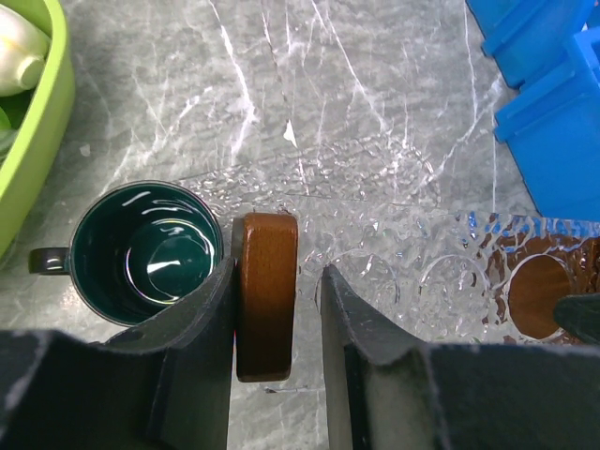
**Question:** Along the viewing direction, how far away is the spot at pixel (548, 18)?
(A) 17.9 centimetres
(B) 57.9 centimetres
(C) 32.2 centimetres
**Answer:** C

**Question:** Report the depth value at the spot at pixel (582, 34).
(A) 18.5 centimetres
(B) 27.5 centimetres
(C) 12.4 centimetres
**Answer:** B

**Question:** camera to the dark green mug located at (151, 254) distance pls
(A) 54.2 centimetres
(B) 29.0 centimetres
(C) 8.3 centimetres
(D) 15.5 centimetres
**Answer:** B

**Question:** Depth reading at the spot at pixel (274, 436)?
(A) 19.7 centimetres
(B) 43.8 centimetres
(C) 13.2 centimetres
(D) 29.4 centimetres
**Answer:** D

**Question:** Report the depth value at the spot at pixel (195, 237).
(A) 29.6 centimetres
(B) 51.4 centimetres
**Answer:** A

